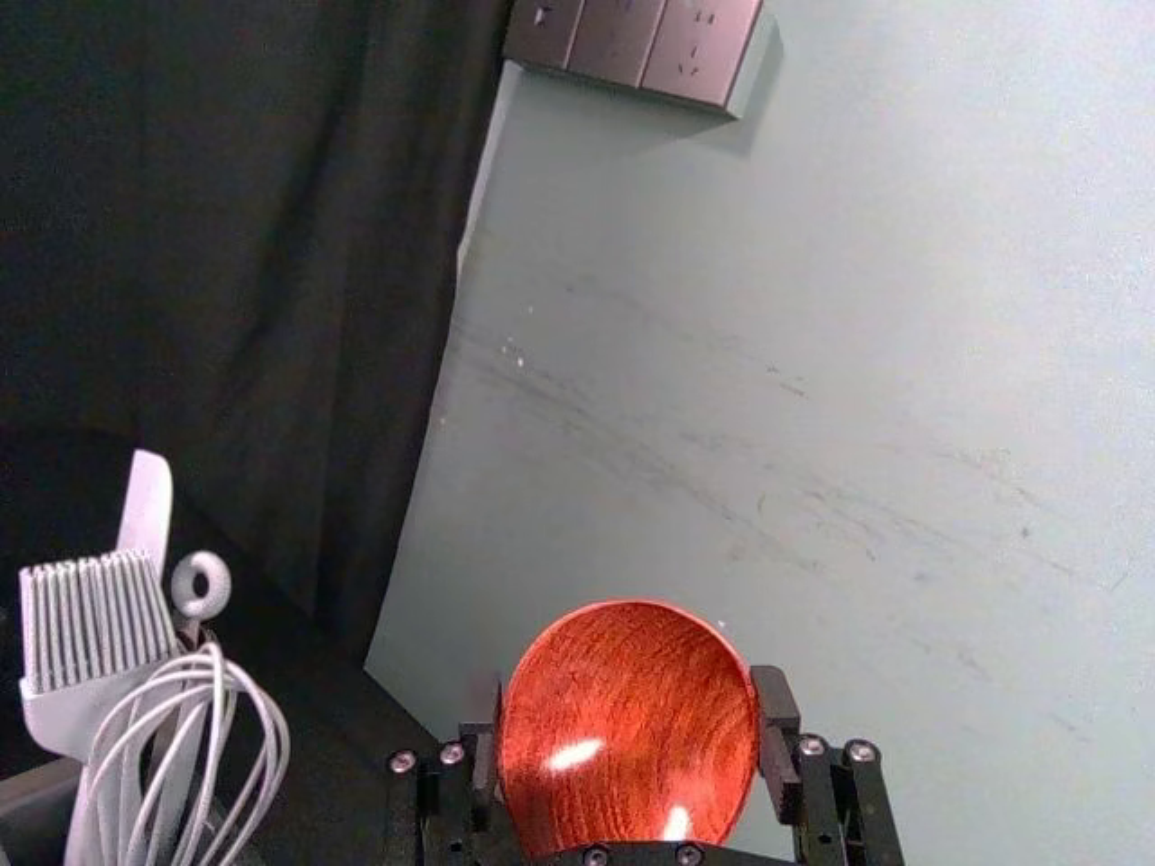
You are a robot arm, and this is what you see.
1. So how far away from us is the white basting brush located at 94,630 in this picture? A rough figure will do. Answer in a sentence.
The depth of the white basting brush located at 94,630 is 18 cm.
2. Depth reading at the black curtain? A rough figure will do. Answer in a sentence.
The range from the camera to the black curtain is 70 cm.
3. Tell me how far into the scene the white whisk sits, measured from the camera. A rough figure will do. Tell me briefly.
The scene depth at the white whisk is 18 cm.
